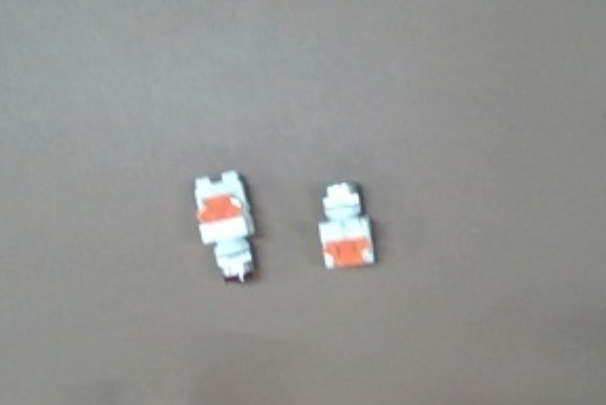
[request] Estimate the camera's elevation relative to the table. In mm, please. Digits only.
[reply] 643
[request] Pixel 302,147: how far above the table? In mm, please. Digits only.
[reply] 0
